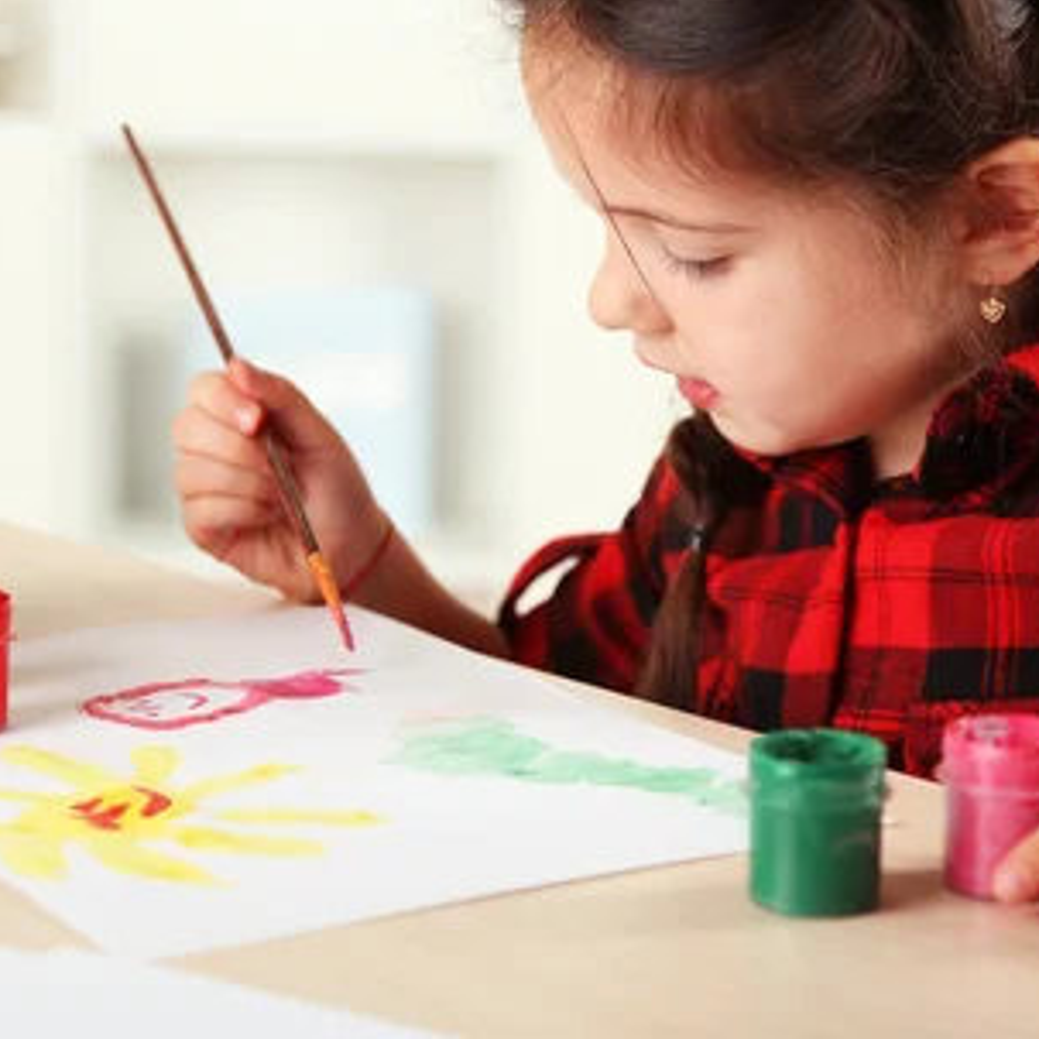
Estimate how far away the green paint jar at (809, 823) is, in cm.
113.5
